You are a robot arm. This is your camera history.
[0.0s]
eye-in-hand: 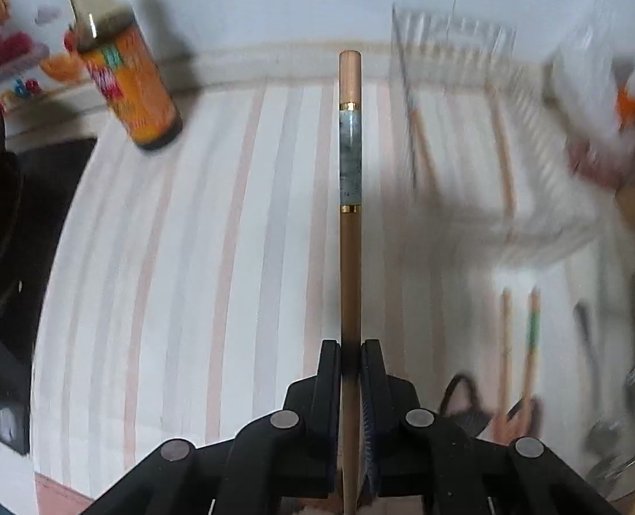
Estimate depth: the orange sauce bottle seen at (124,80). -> Looks like 25.7 centimetres.
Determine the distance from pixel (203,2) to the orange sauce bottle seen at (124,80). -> Around 12.3 centimetres.
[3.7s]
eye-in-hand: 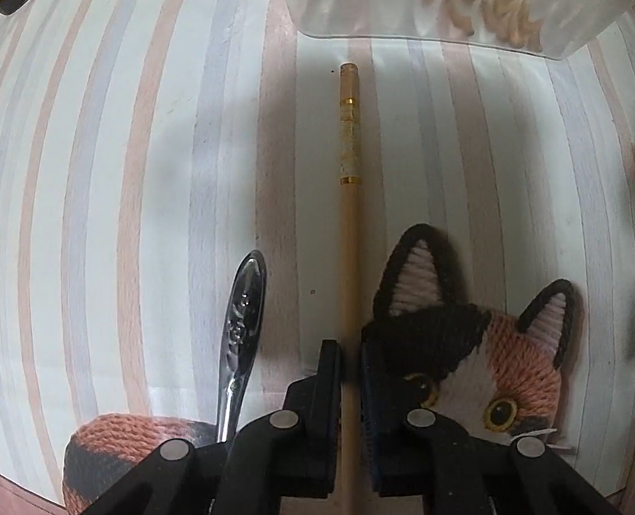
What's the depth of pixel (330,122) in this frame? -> It's 13.3 centimetres away.
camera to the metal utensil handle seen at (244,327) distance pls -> Depth: 12.9 centimetres.
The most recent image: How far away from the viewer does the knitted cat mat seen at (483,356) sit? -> Close to 12.1 centimetres.
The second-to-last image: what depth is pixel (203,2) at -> Roughly 28.7 centimetres.
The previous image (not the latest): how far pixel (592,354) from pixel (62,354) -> My estimate is 50.4 centimetres.
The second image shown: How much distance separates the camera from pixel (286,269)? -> Estimated at 13.0 centimetres.
